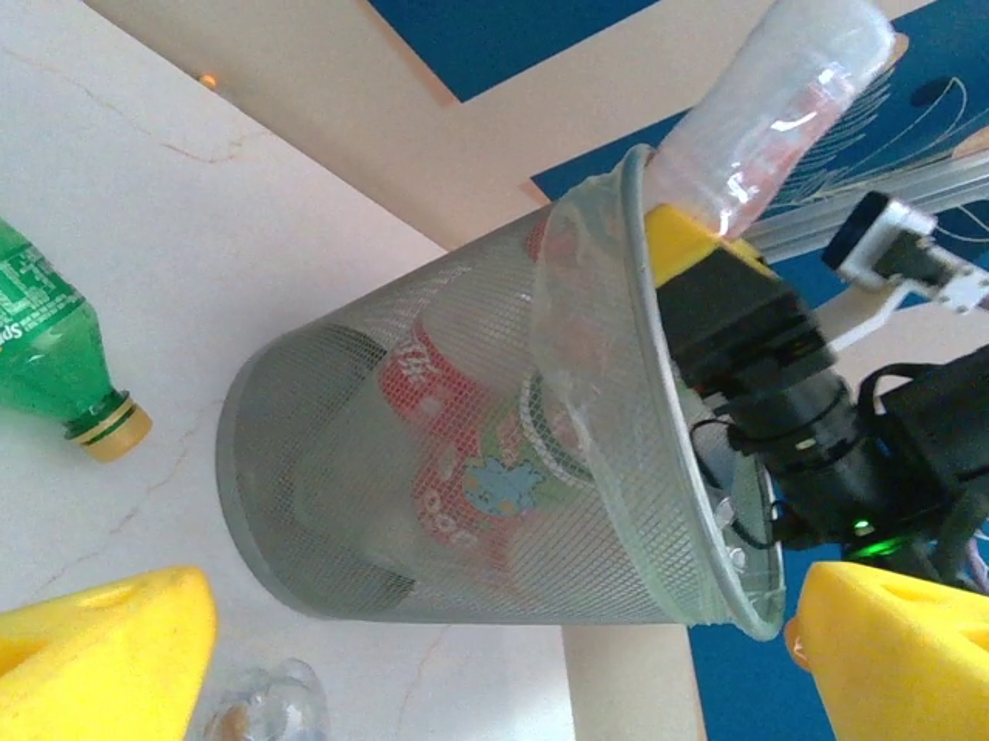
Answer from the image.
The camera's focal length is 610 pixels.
Input: The bin at (465,465) doesn't move. Which direction in the frame, up or down, does the held bottle at (781,108) have to travel to reach it?
Output: down
Input: Which direction in the image, down or up, should the green bottle at (45,348) be moved toward the held bottle at (781,108)?
Output: up
Input: For avoiding the bin at (465,465), which lateral direction is correct for the gripper?
Output: right
Input: From the camera's view, compared with the bin at (465,465), is the green bottle at (45,348) right or left?
Output: left
